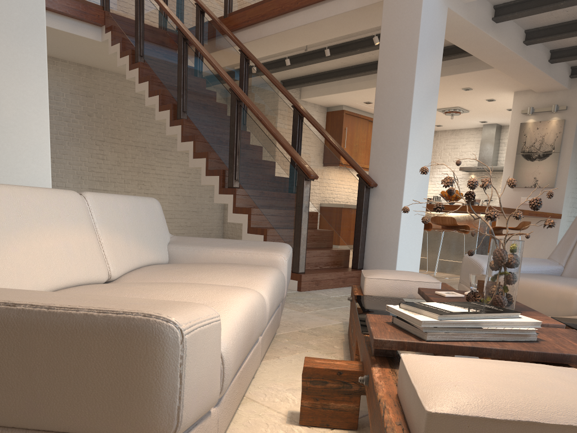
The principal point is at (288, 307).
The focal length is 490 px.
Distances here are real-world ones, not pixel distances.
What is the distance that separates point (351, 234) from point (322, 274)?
2.55 feet

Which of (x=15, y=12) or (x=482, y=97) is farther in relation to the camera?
(x=482, y=97)

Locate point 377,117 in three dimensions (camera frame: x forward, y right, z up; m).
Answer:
(4.92, 0.89, 1.91)

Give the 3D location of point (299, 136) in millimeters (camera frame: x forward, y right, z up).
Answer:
(5591, 125, 1950)

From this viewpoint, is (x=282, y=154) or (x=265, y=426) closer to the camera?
(x=265, y=426)

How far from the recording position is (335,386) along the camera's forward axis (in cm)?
165

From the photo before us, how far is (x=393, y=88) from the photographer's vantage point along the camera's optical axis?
4.76 m

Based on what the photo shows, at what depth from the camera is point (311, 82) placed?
8438mm

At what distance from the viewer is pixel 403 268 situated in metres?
5.02

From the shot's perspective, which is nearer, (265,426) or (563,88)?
(265,426)

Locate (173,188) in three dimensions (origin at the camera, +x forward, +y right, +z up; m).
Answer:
(9.53, -2.24, 2.33)

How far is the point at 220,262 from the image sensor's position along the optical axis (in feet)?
9.26

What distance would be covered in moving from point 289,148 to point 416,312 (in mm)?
3376

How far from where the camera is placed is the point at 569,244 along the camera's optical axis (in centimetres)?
318

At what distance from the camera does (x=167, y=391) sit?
0.92 meters

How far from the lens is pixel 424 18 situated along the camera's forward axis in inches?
178

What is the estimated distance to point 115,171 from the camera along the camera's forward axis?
28.5ft

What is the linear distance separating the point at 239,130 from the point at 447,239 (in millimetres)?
3318

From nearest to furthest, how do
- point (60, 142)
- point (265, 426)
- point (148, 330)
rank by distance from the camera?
point (148, 330), point (265, 426), point (60, 142)

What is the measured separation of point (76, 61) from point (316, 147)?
487 cm

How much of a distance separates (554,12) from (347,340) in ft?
16.5

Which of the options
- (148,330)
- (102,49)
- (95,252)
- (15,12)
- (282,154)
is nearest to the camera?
(148,330)

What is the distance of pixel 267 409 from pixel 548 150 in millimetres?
7640
